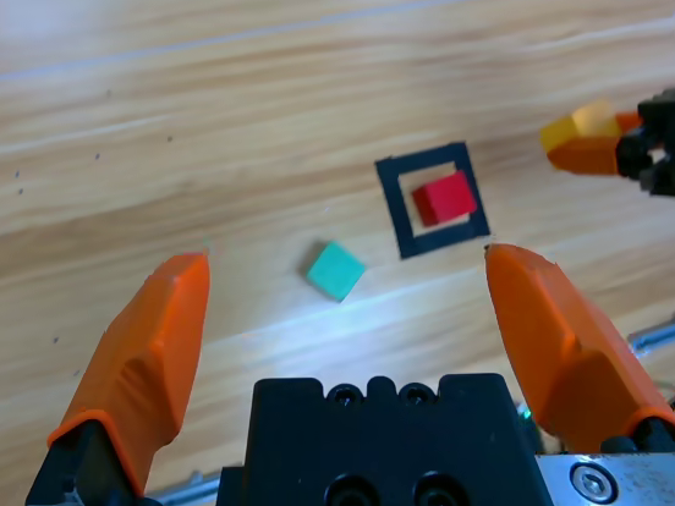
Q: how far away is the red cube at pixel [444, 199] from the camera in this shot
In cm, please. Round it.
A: Depth: 45 cm.
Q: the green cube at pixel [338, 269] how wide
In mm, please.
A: I'd put it at 40 mm.
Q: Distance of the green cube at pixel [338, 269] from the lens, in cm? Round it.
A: That's 42 cm.
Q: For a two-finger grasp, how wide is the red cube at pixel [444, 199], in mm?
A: Just about 51 mm.
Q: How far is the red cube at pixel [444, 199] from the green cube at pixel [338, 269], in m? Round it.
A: Close to 0.12 m.
